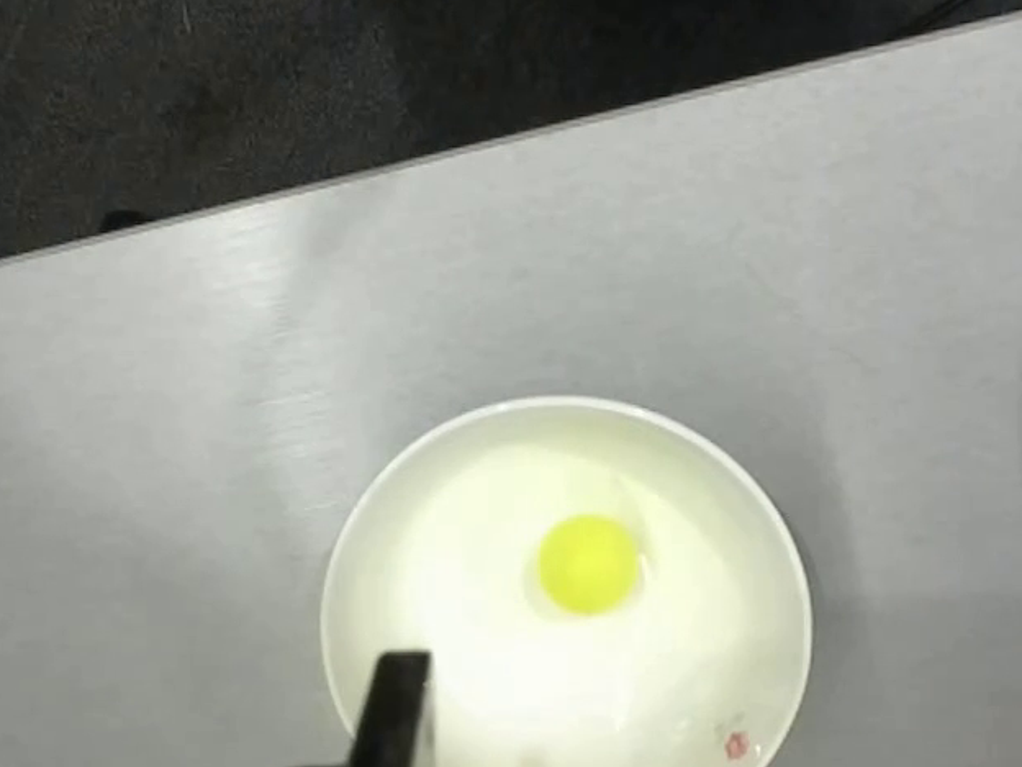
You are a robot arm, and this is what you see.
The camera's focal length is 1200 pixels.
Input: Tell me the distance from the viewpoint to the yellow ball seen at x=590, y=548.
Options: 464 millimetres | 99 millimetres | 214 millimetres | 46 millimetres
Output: 464 millimetres
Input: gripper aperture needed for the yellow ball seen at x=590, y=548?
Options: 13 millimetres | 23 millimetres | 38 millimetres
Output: 38 millimetres
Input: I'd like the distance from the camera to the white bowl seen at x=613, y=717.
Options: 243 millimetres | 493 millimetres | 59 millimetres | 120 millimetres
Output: 493 millimetres
